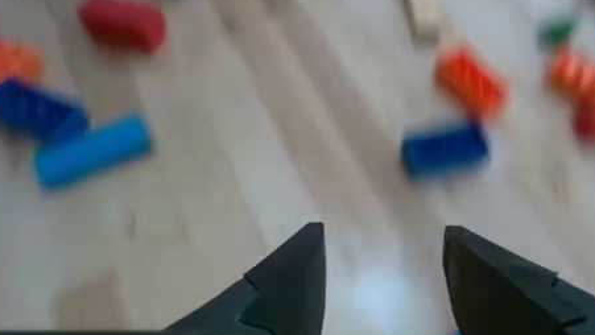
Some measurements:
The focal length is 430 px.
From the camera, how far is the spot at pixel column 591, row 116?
Around 33.9 centimeters.
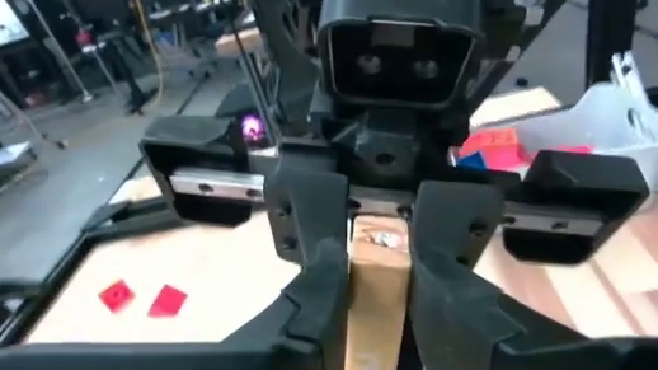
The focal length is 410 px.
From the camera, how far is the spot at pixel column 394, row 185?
Around 16.0 centimeters.
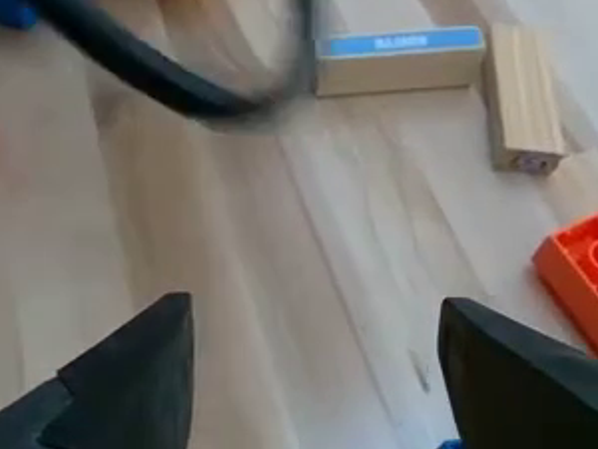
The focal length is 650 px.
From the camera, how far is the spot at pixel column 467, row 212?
Around 27.3 centimeters.
